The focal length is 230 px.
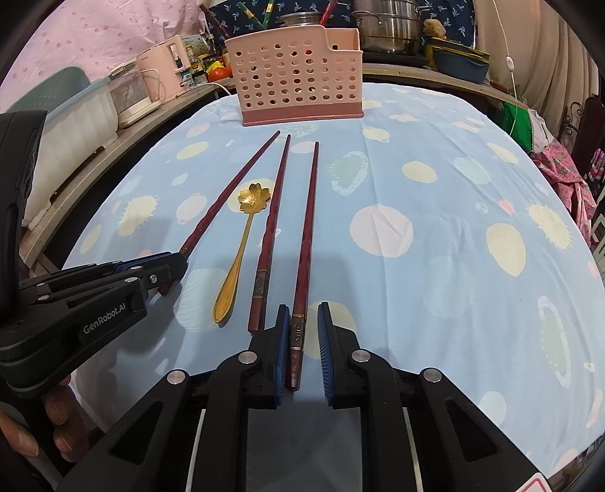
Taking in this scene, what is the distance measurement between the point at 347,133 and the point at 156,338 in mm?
287

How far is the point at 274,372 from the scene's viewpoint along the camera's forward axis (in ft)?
0.234

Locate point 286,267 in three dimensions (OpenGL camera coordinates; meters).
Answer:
(-0.011, -0.008, -0.149)

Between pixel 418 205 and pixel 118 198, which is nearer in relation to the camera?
pixel 418 205

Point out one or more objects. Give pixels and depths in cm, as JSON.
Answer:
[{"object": "pink basket", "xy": [299, 88], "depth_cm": 27.0}]

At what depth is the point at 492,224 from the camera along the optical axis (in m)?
0.147

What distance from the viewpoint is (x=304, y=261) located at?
148mm

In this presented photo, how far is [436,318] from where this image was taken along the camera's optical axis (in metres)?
0.115

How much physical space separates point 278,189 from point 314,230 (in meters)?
0.059

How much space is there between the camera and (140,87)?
495mm

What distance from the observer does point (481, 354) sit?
0.095 m

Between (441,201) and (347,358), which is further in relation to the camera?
(441,201)

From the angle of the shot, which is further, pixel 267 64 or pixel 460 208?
pixel 267 64

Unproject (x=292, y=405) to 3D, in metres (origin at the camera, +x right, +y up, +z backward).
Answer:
(-0.005, -0.073, -0.098)

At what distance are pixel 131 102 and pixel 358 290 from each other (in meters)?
0.858

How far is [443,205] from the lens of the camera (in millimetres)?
166

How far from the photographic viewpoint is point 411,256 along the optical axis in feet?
0.466

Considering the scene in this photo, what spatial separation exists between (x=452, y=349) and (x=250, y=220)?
16.6cm
